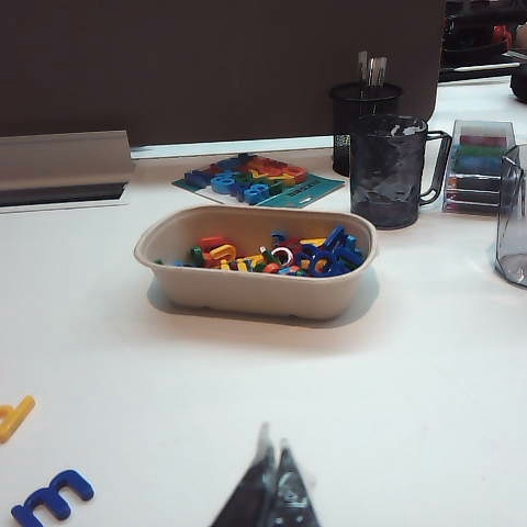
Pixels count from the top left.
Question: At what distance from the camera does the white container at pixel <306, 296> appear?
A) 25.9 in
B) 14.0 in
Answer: B) 14.0 in

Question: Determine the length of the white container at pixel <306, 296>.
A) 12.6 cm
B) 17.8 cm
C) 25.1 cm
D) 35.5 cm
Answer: B) 17.8 cm

